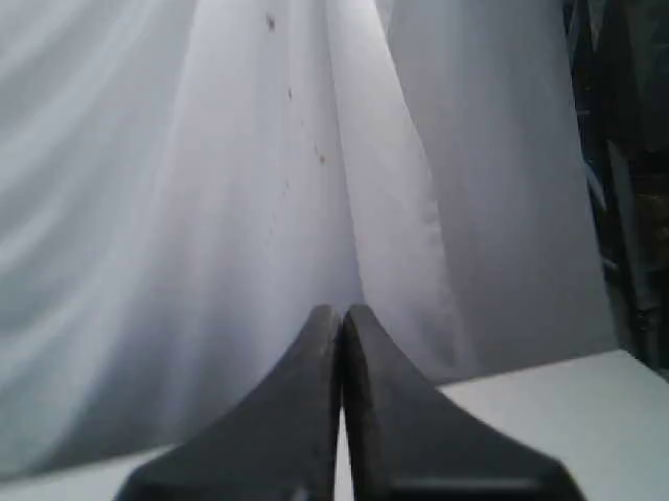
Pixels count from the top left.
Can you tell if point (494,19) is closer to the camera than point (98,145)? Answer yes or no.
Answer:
No.
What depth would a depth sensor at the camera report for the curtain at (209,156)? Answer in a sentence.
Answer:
The curtain at (209,156) sits about 683 mm away.
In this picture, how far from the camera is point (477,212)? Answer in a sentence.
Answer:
The depth is 869 mm.
